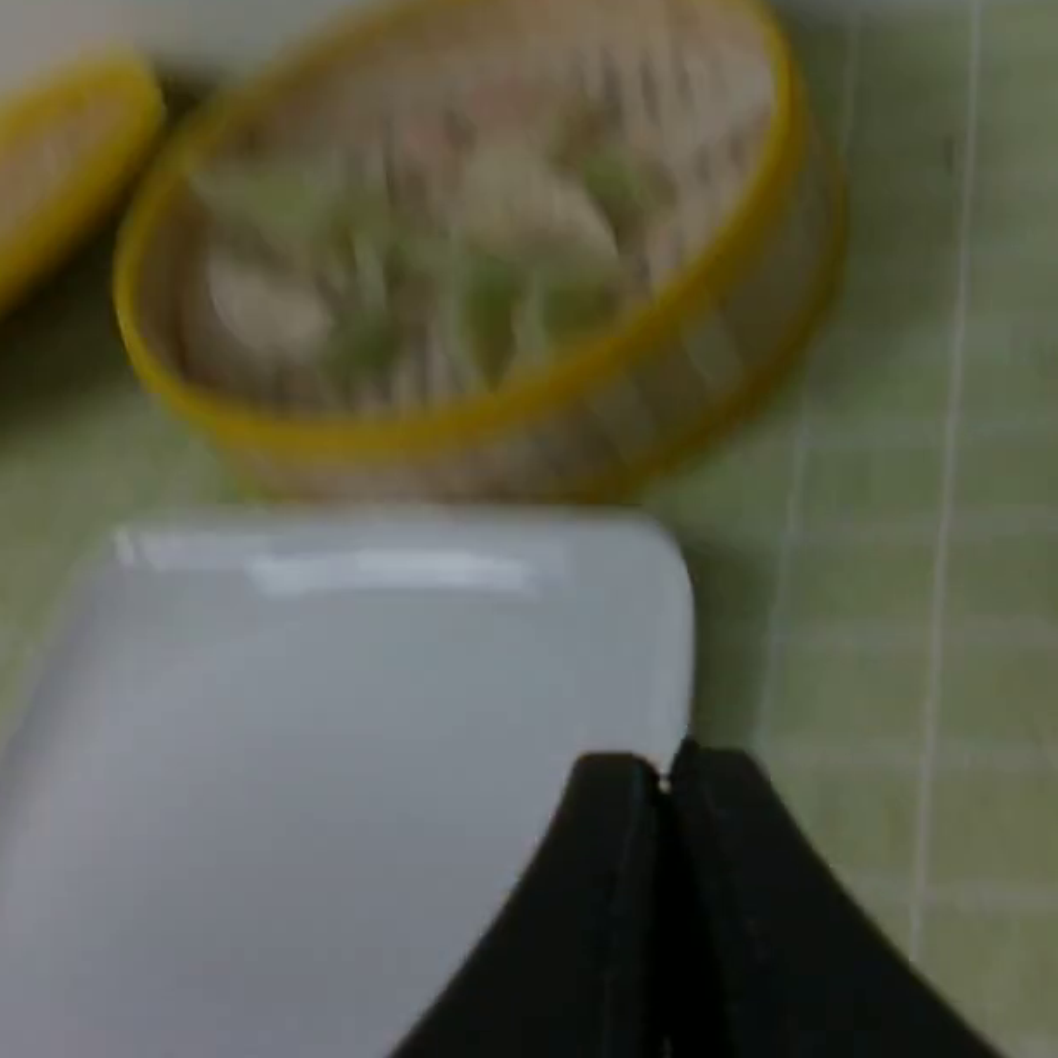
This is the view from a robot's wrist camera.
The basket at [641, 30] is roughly 24.1 centimetres across.
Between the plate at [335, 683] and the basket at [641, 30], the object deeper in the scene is the basket.
